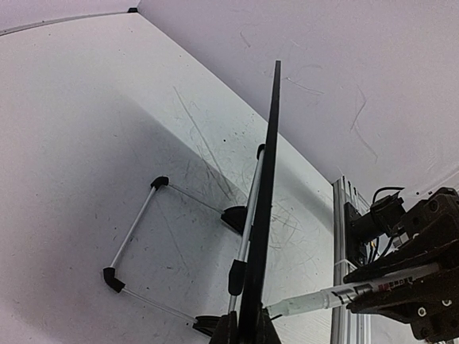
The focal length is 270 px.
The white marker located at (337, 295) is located 4.8 cm from the end effector's fingertips.
